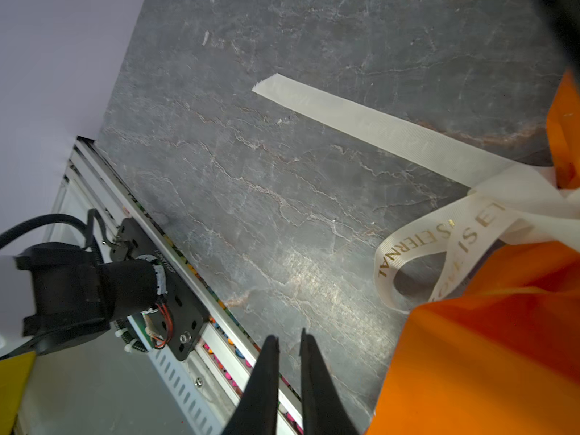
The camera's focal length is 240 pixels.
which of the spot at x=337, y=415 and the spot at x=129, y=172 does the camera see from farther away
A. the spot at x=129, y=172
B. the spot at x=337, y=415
A

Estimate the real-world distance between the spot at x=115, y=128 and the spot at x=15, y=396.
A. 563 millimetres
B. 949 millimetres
A

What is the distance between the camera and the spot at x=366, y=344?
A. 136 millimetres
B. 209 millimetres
B

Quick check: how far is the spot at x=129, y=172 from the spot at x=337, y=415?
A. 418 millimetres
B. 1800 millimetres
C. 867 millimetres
A

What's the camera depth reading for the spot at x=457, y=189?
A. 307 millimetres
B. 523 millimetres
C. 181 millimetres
C

